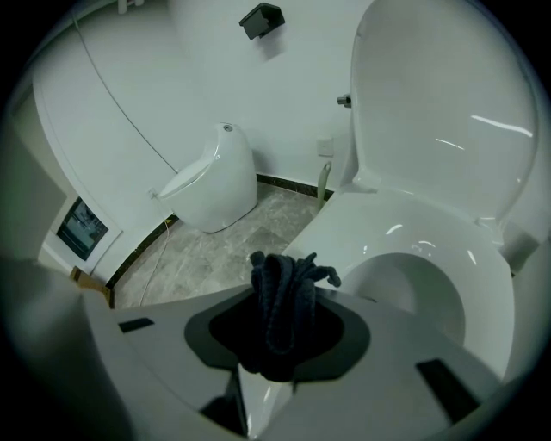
Query: Is it more than 6 cm from the camera to the spot at pixel column 278, row 291? Return JSON.
Result: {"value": true}
Query: Estimate how far from the lens the spot at pixel column 329, row 123 is. In cm, please. No need to be exact. Return JSON.
Result: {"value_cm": 49}
Query: Please identify which of the spot at pixel column 279, row 280 and the spot at pixel column 232, row 137 is nearest the camera. Return JSON.
Result: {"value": "spot at pixel column 279, row 280"}
